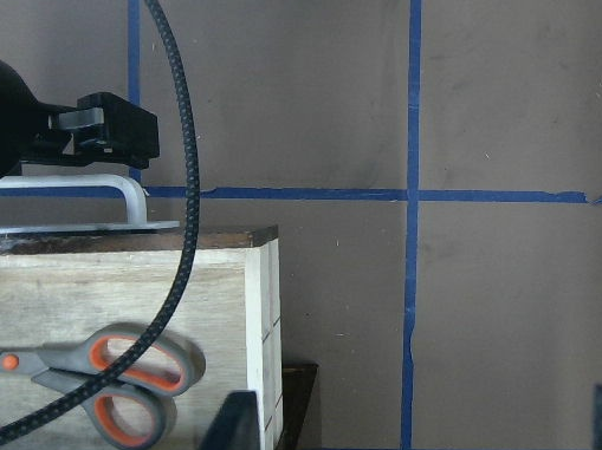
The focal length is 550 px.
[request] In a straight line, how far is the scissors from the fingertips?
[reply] 27.7 cm
